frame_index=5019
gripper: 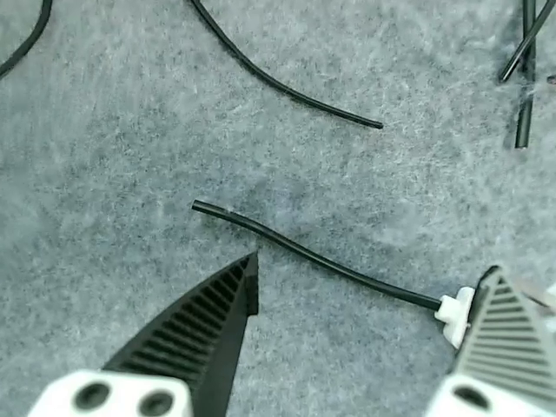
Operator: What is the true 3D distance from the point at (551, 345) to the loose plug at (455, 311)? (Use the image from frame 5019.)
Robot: ~9.8 cm
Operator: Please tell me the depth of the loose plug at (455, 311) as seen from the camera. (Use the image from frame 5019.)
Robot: Looks like 17.7 cm.
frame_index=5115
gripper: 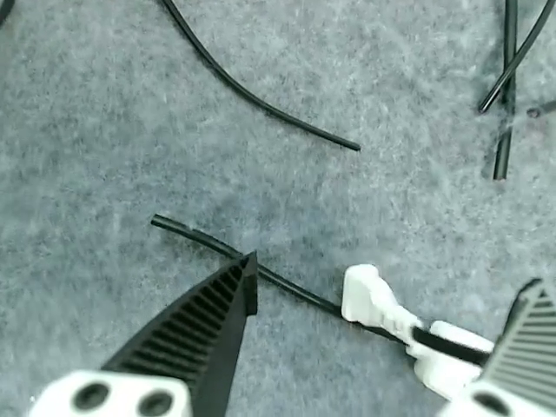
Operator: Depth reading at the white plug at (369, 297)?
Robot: It's roughly 16.7 cm from the lens.
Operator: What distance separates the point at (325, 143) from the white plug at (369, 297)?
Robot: They're about 7.4 cm apart.
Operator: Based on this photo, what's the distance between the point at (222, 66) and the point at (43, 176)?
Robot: approx 10.2 cm
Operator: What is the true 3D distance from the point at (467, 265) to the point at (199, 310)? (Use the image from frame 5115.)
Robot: Looks like 13.5 cm.
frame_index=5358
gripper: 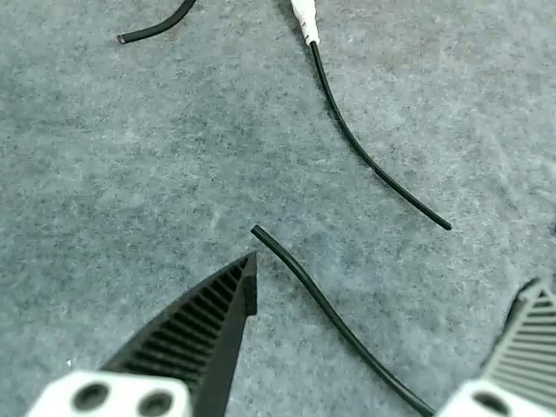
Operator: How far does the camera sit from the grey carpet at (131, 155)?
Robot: The depth is 20.6 cm.
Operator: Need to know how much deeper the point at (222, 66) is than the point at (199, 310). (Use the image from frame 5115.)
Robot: Depth difference is 9.1 cm.
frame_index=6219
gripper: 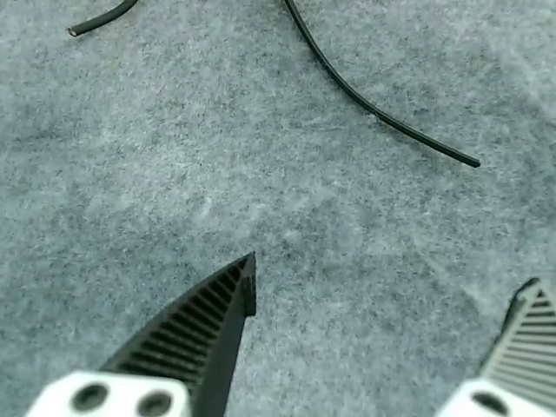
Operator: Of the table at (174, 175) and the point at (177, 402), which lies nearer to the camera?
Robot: The point at (177, 402) is closer to the camera.
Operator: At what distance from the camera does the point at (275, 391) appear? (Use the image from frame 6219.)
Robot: Roughly 16.1 cm from the viewpoint.
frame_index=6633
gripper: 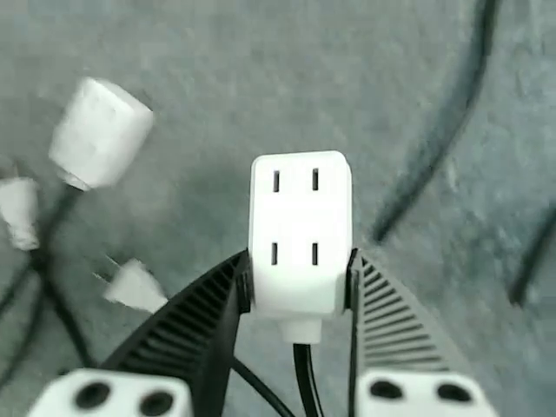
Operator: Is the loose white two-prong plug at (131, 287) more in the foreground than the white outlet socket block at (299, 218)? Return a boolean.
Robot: False
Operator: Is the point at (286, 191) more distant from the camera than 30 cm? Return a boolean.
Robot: False
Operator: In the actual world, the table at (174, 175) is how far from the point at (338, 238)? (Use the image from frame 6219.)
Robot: About 8.2 cm.
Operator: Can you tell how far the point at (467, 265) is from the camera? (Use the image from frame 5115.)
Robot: That's 18.2 cm.
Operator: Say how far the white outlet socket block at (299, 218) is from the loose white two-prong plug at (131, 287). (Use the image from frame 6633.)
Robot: I'd say 12.3 cm.
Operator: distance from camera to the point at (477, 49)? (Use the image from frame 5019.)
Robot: It's about 18.8 cm away.
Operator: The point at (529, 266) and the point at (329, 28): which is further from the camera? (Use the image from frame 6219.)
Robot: That's the point at (329, 28).
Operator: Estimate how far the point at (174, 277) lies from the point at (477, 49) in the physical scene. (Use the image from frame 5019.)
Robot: Best guess: 18.6 cm.
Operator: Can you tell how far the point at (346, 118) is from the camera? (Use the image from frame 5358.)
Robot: Estimated at 21.7 cm.
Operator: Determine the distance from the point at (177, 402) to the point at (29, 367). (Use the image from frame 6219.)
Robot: Estimated: 14.2 cm.
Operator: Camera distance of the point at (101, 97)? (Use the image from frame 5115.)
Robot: About 19.3 cm.
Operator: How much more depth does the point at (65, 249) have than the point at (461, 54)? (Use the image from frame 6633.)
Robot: Looks like 5.4 cm.
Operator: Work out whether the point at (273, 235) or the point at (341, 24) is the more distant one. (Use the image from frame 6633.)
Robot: The point at (341, 24) is the more distant one.
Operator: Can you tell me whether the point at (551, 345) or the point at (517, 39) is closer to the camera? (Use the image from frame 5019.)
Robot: The closer one is the point at (551, 345).
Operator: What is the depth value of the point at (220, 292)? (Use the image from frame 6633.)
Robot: The depth is 11.1 cm.
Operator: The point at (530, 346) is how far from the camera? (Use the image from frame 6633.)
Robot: It's about 18.1 cm away.
